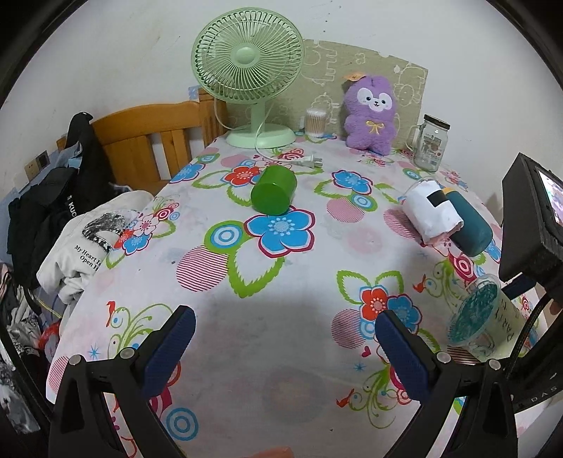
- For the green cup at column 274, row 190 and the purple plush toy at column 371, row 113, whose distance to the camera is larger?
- The purple plush toy.
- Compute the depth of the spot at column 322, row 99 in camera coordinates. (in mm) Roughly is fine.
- 492 mm.
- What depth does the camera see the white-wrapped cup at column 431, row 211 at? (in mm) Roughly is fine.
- 221 mm.
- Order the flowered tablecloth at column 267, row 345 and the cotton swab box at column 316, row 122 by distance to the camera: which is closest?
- The flowered tablecloth.
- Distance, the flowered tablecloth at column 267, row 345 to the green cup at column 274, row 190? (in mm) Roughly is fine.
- 170 mm.
